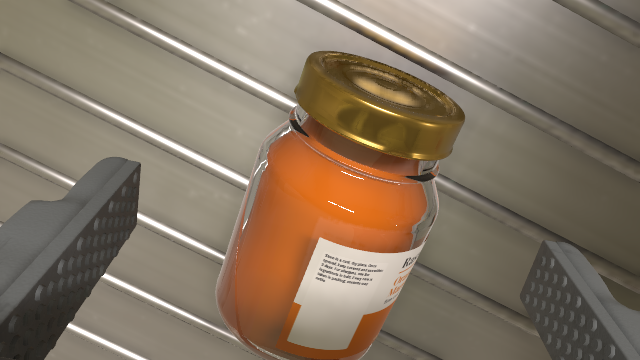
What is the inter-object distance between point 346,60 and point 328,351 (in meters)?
0.109

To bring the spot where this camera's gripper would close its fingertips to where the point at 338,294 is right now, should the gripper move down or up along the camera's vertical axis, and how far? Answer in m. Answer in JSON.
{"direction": "down", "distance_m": 0.025}

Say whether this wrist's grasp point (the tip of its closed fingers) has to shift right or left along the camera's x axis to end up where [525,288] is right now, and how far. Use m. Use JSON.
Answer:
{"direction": "right", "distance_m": 0.053}

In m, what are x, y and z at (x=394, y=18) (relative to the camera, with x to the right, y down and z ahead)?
(0.030, -0.065, 0.219)

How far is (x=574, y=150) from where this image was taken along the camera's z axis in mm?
231

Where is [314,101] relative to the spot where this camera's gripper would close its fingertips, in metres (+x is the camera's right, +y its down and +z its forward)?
(-0.007, -0.040, 0.025)

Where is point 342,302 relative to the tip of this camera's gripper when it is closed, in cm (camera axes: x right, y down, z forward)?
(0.3, 2.8, 3.9)

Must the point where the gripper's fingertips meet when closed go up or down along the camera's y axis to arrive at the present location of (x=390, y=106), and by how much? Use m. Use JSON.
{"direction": "up", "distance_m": 0.037}

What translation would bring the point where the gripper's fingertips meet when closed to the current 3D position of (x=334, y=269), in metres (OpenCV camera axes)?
(0.000, 0.016, 0.032)

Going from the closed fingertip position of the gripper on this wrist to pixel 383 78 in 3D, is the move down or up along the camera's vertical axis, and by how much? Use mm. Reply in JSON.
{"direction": "up", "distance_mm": 51}

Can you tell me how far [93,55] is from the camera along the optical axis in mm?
243

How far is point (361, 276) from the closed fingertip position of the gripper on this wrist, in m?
0.041

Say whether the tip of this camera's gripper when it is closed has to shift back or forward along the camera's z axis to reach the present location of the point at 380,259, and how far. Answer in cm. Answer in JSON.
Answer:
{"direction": "forward", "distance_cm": 3.3}

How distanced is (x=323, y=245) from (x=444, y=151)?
0.051 metres

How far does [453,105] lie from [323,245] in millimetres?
69

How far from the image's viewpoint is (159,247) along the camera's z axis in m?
0.281

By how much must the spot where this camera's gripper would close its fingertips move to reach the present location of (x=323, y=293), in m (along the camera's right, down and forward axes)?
(-0.004, 0.025, 0.037)

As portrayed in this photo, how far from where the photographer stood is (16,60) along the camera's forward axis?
0.249 m

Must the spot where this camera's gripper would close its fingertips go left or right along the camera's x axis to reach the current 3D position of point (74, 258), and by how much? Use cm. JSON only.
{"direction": "left", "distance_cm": 5.4}

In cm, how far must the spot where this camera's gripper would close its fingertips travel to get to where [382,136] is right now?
3.6
